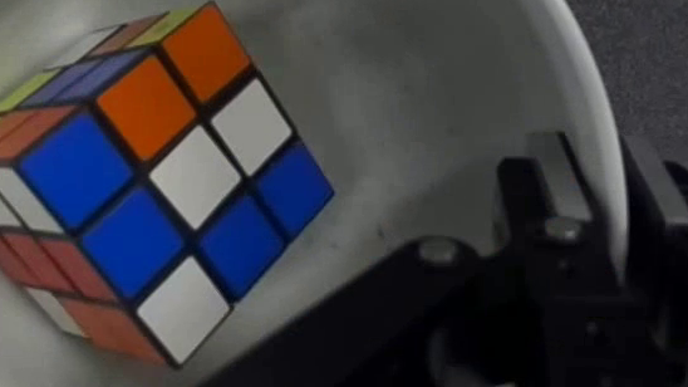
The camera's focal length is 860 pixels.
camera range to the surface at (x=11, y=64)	19.9 centimeters
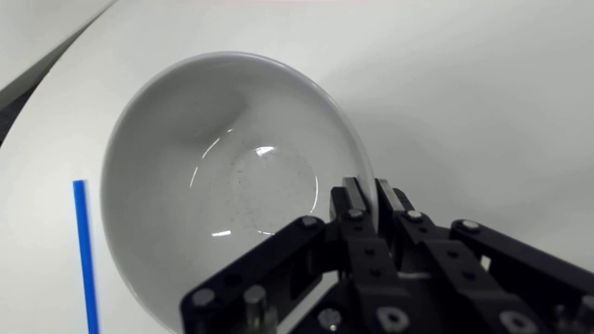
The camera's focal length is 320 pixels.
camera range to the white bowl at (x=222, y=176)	22.0 centimeters
